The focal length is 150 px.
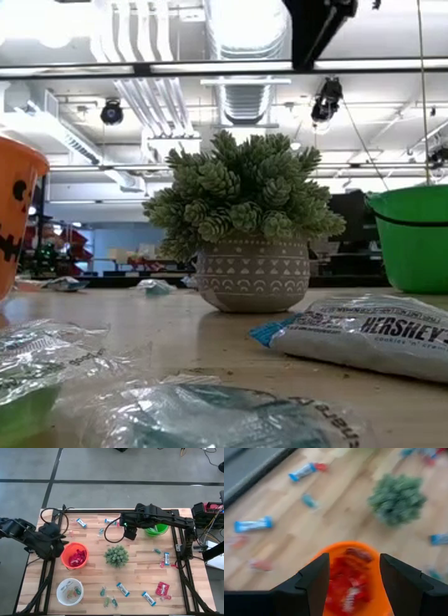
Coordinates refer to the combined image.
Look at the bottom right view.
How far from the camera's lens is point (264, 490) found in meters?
0.47

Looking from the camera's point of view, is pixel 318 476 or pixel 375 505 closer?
pixel 375 505

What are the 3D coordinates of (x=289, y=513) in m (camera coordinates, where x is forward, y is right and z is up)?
(0.451, -0.137, 0.056)

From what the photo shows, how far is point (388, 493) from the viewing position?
364mm

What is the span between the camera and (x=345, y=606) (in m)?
0.32

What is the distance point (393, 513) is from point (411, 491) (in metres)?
0.06

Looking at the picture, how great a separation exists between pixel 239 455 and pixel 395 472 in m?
1.64

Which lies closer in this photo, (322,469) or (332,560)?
(332,560)

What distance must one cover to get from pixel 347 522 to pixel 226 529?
0.33 metres

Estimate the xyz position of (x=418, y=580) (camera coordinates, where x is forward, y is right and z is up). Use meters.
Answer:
(0.065, 0.037, -0.021)

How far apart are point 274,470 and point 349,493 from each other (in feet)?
0.84

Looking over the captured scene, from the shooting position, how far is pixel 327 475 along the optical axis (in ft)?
1.67

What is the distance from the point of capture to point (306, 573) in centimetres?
7.3

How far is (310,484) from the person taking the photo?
492 millimetres

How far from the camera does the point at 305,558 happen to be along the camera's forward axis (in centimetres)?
40.9

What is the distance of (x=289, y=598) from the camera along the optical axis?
0.04 metres

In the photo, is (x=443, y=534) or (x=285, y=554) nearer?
(x=285, y=554)
